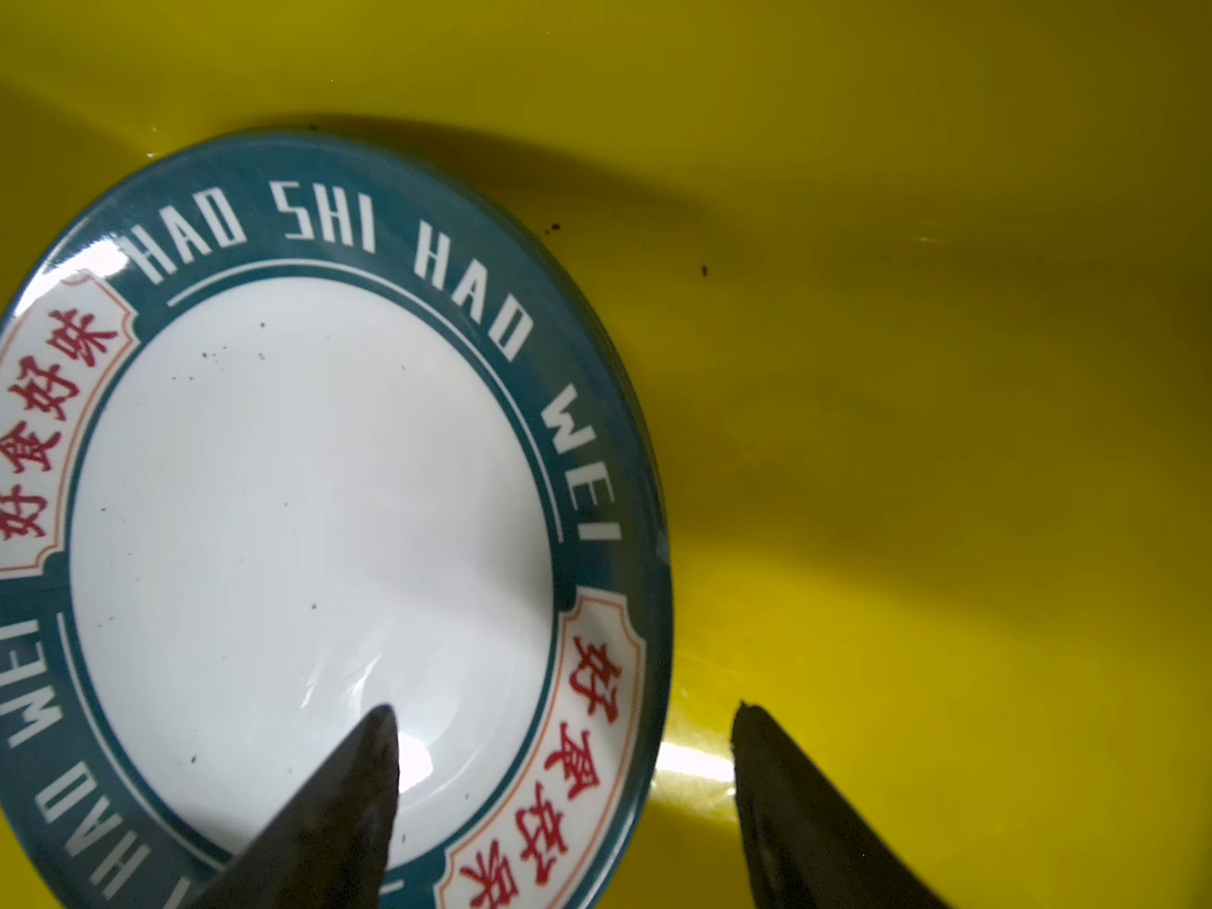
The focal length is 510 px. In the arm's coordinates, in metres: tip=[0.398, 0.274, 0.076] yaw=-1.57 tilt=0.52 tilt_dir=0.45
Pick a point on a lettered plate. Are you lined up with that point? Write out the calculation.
Lettered plate: at (310, 495)
Spot straight below the gripper: (582, 695)
Offset right in the image ≈ -0.076 m
Offset up in the image ≈ 0.038 m
Image right, in the arm's axes = (cos(yaw), sin(yaw)) = (cos(-1.57), sin(-1.57)) = (0.001, -1.000)
Image up, in the arm's axes = (-sin(yaw), cos(yaw)) = (1.000, 0.001)
Move = offset right * image right + offset up * image up = -0.076 * (0.001, -1.000) + 0.038 * (1.000, 0.001) = (0.038, 0.076) m
Goal = tip + move = (0.398, 0.274) + (0.038, 0.076) = (0.436, 0.350) m
Length of the move = sqrt(0.038^2 + 0.076^2) = 0.085 m
Lined up (within 0.02 m)? 0.085 >= 0.02, so no
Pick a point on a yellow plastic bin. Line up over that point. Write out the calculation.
Yellow plastic bin: at (937, 244)
Spot straight below the gripper: (582, 695)
Offset right in the image ≈ 0.080 m
Offset up in the image ≈ 0.095 m
Image right, in the arm's axes = (cos(yaw), sin(yaw)) = (cos(-1.57), sin(-1.57)) = (0.001, -1.000)
Image up, in the arm's axes = (-sin(yaw), cos(yaw)) = (1.000, 0.001)
Move = offset right * image right + offset up * image up = 0.080 * (0.001, -1.000) + 0.095 * (1.000, 0.001) = (0.095, -0.080) m
Goal = tip + move = (0.398, 0.274) + (0.095, -0.080) = (0.493, 0.194) m
Length of the move = sqrt(0.095^2 + (-0.080)^2) = 0.124 m
Lined up already (within 0.02 m)? 0.124 >= 0.02, so no
